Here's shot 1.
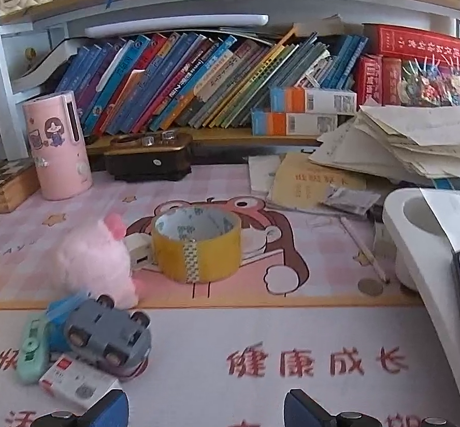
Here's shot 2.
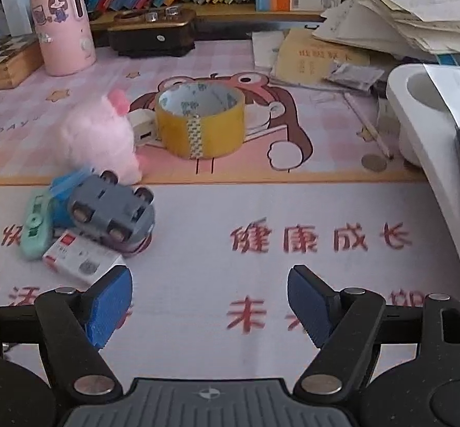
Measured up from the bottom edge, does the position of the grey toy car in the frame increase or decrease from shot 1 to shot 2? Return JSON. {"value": "increase"}
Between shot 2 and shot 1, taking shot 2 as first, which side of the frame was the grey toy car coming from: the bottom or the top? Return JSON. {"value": "the top"}
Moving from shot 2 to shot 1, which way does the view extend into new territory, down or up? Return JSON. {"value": "up"}
